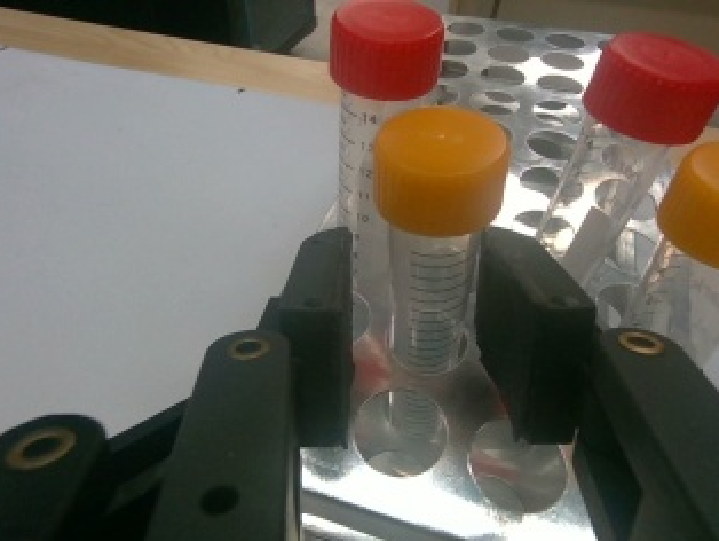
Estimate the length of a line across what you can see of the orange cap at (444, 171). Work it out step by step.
Real span ≈ 1.9 cm
Edges: (376, 171), (507, 171)
Apparent span = 507 − 376 = 131 px
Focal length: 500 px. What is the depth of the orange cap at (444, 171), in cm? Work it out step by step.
Distance from the camera = focal length × real span / apparent span = 500 × 1.9 / 131 = 7.3 cm
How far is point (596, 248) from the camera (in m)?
0.09
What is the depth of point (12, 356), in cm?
19.3
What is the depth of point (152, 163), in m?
0.28
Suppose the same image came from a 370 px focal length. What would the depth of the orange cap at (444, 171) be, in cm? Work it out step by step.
Distance from the camera = focal length × real span / apparent span = 370 × 1.9 / 131 = 5.4 cm
